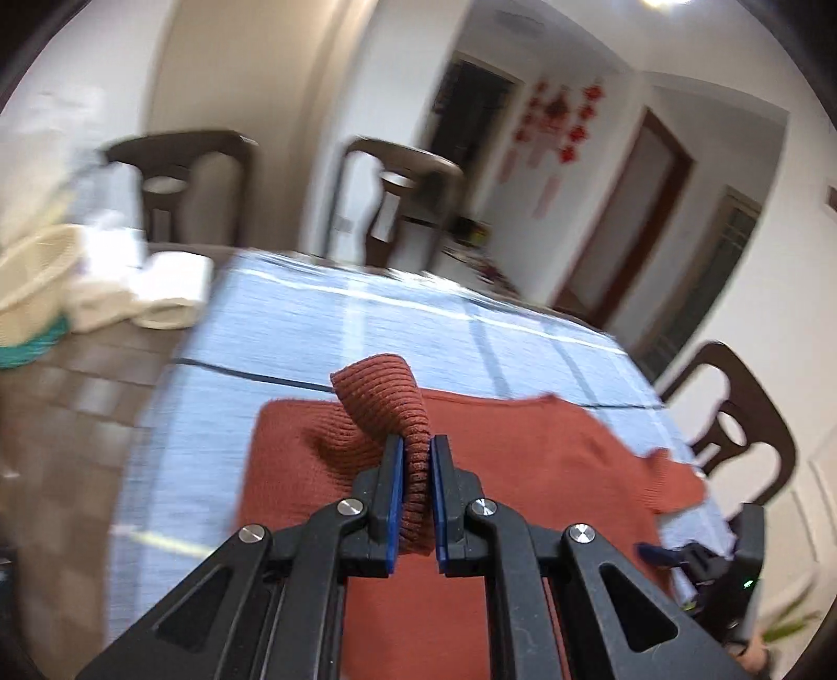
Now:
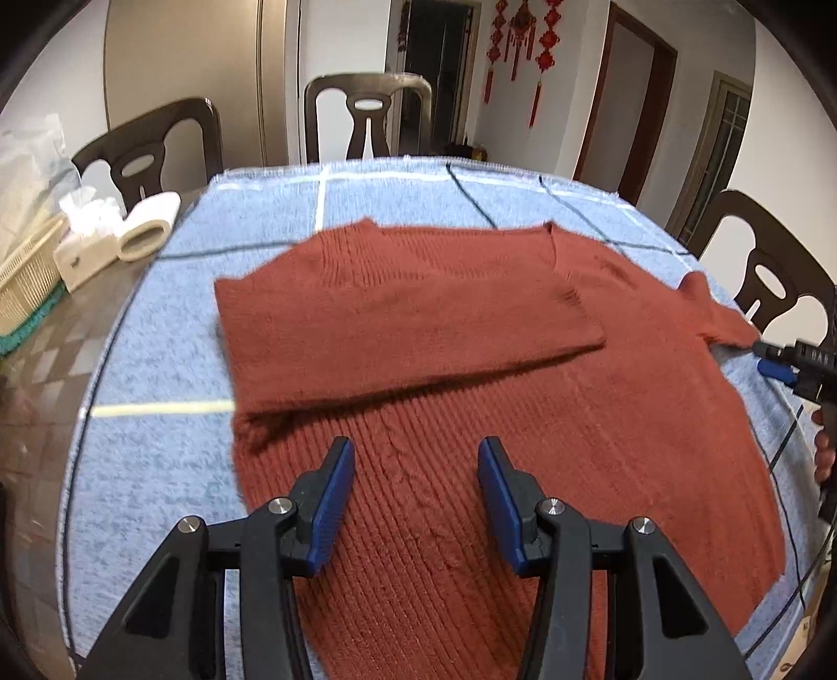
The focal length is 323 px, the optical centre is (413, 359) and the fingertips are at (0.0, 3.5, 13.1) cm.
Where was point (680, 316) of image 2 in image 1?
[639, 491]
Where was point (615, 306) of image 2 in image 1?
[588, 487]
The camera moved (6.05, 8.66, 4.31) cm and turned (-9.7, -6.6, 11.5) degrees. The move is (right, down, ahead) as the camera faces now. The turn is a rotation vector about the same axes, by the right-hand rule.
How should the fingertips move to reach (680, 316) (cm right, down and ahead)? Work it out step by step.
Match in image 1: (639, 491)
Lens distortion: too large to triangulate
Estimated depth ≈ 21.8 cm
Right of the camera ≈ 24.4 cm
Down from the camera ≈ -3.9 cm
From the fingertips = (right, down, depth) - fingertips = (24.4, -3.9, 21.8) - (0.0, 3.5, 13.1) = (24.4, -7.4, 8.7) cm
Would closing now pinch that exact spot? no
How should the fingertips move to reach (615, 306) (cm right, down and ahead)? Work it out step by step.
Match in image 1: (588, 487)
Lens distortion: too large to triangulate
Estimated depth ≈ 22.1 cm
Right of the camera ≈ 16.3 cm
Down from the camera ≈ -4.3 cm
From the fingertips = (right, down, depth) - fingertips = (16.3, -4.3, 22.1) - (0.0, 3.5, 13.1) = (16.3, -7.8, 9.0) cm
Would closing now pinch that exact spot? no
